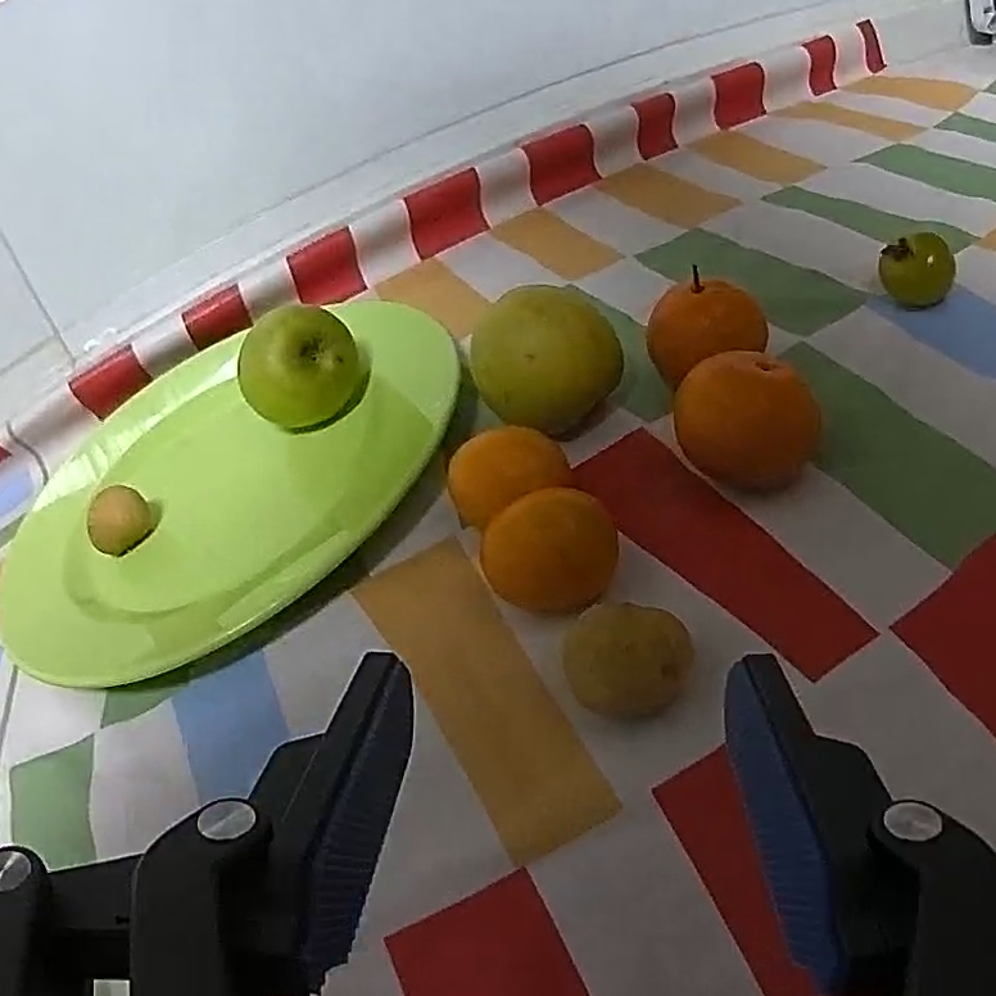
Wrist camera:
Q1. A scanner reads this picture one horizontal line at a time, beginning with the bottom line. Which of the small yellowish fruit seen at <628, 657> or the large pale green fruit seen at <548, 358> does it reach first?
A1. the small yellowish fruit

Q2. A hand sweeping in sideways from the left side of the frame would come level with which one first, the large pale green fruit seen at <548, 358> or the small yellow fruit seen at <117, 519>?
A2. the small yellow fruit

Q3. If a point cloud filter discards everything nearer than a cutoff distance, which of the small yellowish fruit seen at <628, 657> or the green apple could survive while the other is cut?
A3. the green apple

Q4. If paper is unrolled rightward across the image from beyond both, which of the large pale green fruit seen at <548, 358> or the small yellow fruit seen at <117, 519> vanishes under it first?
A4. the small yellow fruit

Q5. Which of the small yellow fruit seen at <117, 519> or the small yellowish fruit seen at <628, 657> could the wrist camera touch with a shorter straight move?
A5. the small yellowish fruit

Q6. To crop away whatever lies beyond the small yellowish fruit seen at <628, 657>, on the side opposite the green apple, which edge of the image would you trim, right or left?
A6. right

